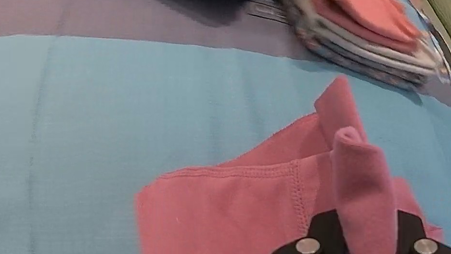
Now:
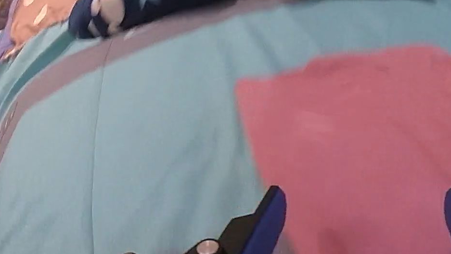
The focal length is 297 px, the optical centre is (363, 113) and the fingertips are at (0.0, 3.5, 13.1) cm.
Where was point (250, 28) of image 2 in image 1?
[245, 76]
